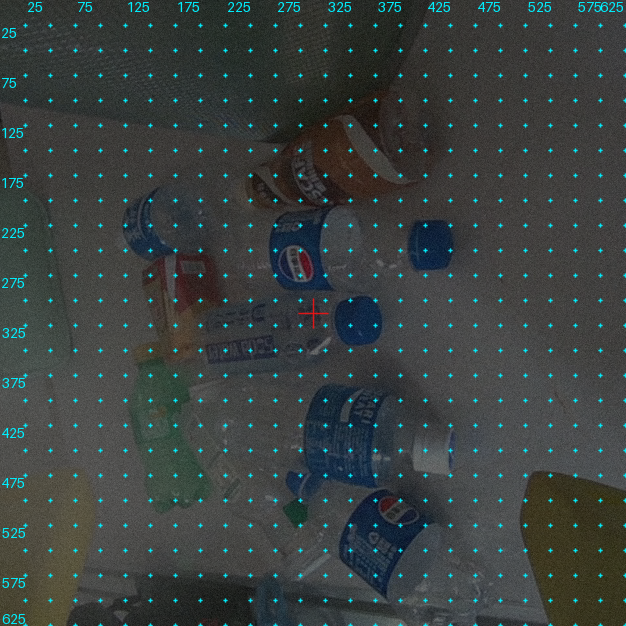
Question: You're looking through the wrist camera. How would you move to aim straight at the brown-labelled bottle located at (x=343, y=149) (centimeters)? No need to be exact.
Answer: right: 2 centimeters and up: 2 centimeters

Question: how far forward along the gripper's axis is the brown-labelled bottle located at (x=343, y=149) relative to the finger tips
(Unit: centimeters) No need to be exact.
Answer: 24 centimeters

